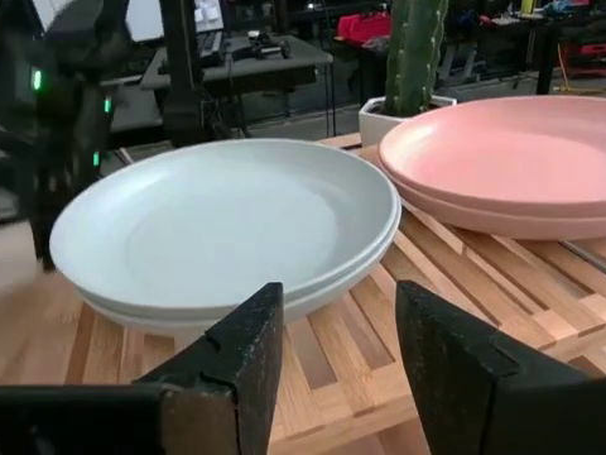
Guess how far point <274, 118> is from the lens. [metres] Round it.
3.58 metres
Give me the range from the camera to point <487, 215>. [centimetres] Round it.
22 centimetres
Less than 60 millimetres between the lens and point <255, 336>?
No
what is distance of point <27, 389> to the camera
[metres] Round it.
0.04 metres
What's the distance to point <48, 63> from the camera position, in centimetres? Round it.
37 centimetres
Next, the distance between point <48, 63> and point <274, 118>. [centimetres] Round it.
330 centimetres
